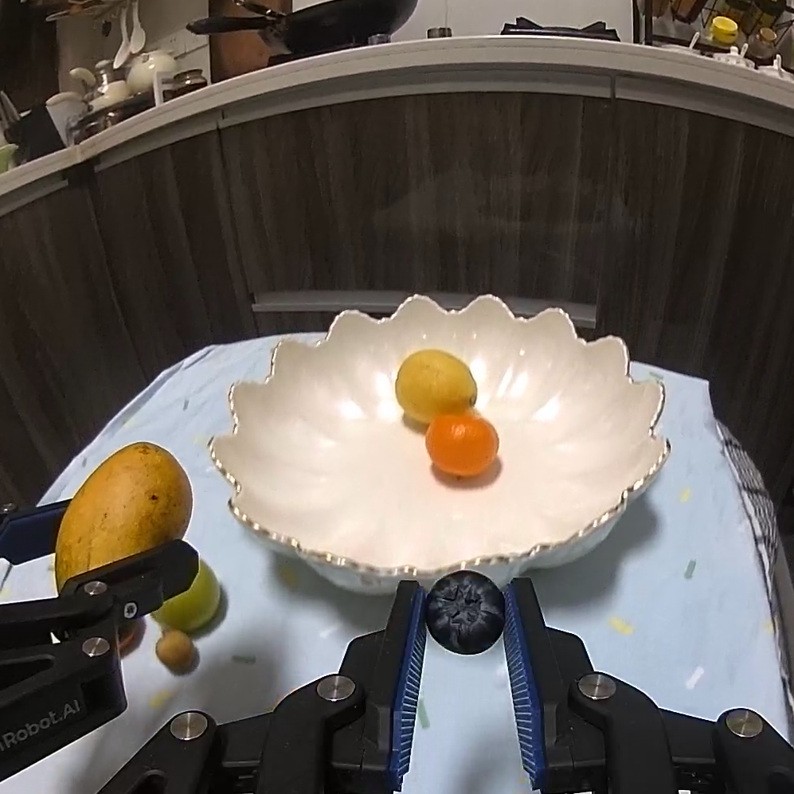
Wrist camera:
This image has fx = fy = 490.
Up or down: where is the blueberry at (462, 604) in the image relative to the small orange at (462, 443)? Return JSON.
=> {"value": "down"}
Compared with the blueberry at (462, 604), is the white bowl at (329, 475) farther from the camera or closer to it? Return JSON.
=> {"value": "farther"}
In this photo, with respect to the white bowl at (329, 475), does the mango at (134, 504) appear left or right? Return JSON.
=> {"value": "left"}
